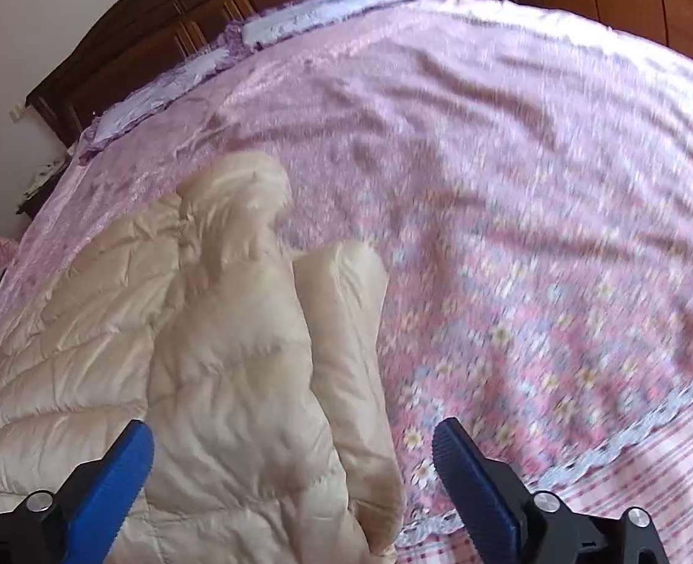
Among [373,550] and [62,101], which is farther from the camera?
[62,101]

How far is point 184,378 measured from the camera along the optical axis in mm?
129

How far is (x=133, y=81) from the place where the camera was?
4.670 feet

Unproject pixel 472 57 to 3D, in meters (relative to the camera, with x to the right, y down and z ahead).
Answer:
(0.203, -0.346, 0.481)

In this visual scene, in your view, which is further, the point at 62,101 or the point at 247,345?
the point at 62,101

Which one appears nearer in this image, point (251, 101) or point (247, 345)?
point (247, 345)

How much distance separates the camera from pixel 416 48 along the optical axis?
22.67 inches

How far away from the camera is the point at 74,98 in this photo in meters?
1.393

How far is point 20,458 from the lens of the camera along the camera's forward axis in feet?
0.388

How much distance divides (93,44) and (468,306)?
2079 mm

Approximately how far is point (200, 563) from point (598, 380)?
176 millimetres

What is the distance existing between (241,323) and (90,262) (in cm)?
18.5

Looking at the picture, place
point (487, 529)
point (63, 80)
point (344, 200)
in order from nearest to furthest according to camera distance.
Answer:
point (487, 529), point (344, 200), point (63, 80)

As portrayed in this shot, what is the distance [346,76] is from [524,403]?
0.570 meters

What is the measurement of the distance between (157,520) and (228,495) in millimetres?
34

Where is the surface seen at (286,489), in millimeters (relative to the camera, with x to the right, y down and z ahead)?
(-17, 63, 101)

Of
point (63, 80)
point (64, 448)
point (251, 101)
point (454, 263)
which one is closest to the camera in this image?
point (64, 448)

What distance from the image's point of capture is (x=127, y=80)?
141.3 centimetres

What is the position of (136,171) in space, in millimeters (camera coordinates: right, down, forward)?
(-413, -236, 650)

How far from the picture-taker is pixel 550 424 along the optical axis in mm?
132

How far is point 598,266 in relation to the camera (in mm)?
175

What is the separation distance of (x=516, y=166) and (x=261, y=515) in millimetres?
267

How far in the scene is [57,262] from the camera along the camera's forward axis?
55.9 centimetres
